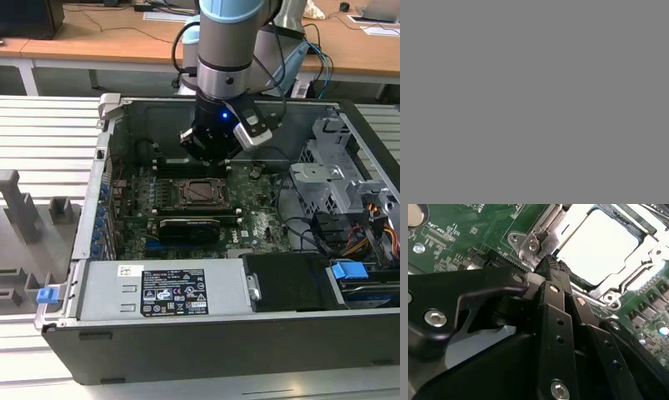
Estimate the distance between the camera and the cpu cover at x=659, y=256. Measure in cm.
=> approximately 16.3cm
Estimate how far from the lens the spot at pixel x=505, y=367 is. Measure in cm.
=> approximately 7.2cm
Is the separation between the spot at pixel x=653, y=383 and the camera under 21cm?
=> yes
